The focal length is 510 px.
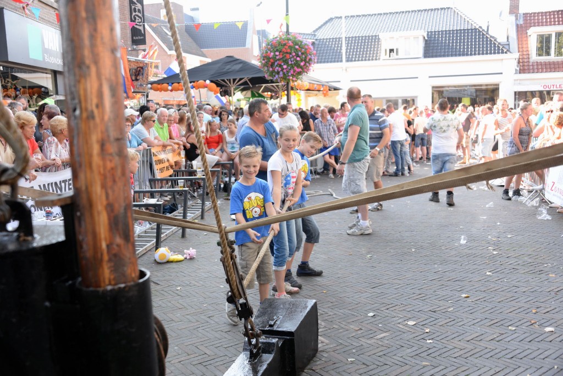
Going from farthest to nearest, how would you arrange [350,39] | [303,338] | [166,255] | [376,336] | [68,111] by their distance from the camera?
1. [350,39]
2. [166,255]
3. [376,336]
4. [303,338]
5. [68,111]

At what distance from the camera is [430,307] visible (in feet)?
15.3

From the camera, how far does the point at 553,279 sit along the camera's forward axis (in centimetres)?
532

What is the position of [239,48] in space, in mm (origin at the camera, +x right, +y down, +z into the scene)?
(-4683, -15486, 57219)

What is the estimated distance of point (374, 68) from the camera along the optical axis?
3572 cm

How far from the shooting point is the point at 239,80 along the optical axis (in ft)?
60.3

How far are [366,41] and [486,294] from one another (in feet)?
117

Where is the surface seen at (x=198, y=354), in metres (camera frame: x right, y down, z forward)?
(-0.61, 1.23, 3.79)

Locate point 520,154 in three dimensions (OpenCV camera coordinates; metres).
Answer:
(0.87, -0.12, 1.88)

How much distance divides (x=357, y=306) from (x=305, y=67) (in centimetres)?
1115

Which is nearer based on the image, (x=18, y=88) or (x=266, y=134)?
(x=266, y=134)

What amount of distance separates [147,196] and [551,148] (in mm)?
7271

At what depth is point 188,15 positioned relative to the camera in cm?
6066

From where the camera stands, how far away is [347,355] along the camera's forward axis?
12.3 ft

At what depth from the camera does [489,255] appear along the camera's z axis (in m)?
6.33

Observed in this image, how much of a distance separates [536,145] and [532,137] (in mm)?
224

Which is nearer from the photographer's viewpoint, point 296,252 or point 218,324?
point 218,324

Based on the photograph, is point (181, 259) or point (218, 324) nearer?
point (218, 324)

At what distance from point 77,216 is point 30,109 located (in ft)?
34.7

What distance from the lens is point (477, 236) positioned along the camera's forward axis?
7.32 metres

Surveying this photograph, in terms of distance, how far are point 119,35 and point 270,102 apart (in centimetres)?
3056

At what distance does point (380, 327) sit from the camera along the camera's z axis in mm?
4234

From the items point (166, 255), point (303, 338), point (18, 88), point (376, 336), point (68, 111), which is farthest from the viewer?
point (18, 88)
